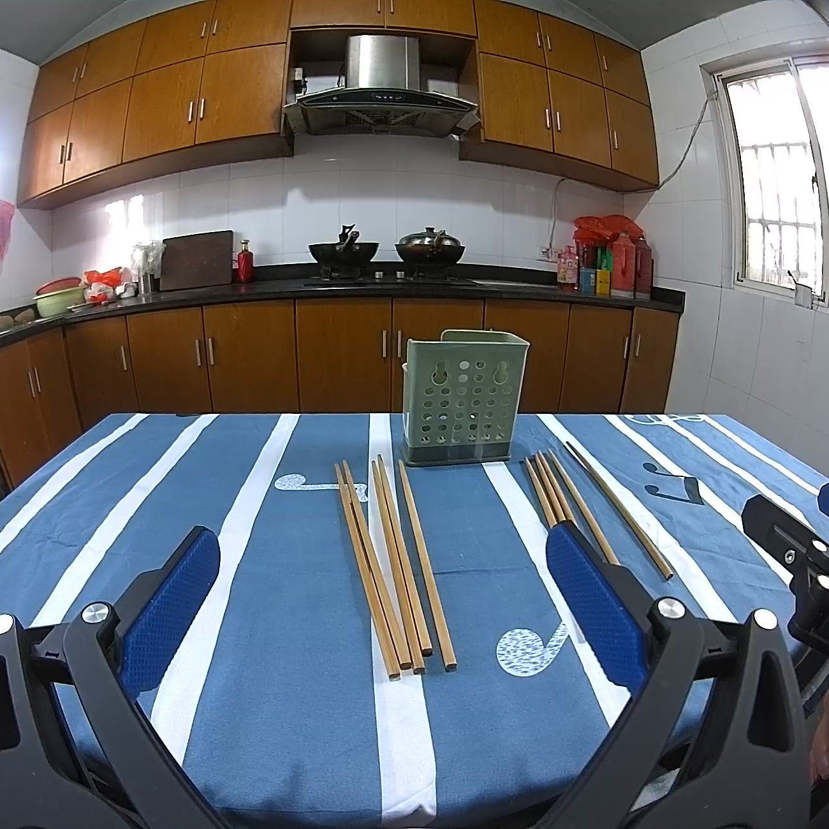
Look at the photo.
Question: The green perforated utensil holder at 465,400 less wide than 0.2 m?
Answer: yes

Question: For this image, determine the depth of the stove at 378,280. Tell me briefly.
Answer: Approximately 1.561 m.

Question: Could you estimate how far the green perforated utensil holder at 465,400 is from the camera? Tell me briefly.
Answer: 0.418 m, roughly.

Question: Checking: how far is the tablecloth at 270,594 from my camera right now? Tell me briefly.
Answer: 0.254 m.

